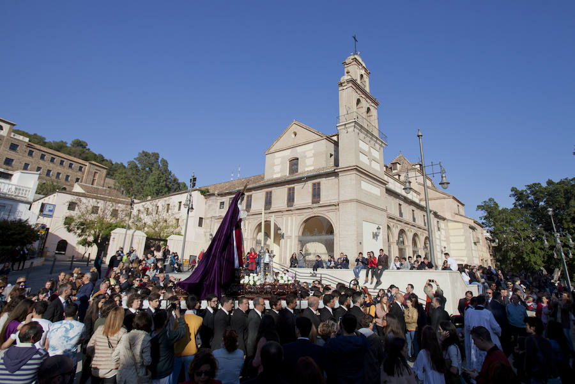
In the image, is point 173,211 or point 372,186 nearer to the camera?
point 372,186

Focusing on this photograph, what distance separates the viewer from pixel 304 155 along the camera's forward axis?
2805 cm

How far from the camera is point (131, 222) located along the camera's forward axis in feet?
134

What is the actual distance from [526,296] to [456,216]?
2883 centimetres

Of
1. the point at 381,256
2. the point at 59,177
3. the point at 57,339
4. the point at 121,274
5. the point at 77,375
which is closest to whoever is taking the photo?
the point at 57,339

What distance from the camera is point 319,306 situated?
6953 millimetres

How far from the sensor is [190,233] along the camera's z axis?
32312 mm

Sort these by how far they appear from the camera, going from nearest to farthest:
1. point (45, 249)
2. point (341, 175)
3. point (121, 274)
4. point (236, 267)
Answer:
1. point (236, 267)
2. point (121, 274)
3. point (341, 175)
4. point (45, 249)

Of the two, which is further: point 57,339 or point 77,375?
point 77,375

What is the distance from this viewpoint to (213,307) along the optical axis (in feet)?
19.1

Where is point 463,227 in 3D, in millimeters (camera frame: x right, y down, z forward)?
(24918, 5020, 41156)

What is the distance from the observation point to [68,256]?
3550cm

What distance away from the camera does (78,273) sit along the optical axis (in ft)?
31.9

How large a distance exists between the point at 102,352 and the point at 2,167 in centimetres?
6154

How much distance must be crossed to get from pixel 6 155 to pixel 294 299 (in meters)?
64.6

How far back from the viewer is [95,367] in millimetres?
4109

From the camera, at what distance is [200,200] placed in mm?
34156

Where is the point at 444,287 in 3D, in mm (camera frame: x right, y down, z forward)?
(7747, 4718, 14359)

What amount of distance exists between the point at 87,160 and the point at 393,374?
86.4 metres

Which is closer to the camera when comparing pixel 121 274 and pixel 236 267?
pixel 236 267

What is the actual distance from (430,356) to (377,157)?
25376 millimetres

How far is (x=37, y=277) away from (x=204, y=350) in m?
19.9

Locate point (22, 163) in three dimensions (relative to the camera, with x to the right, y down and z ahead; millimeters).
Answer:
(-47254, -5073, 51875)
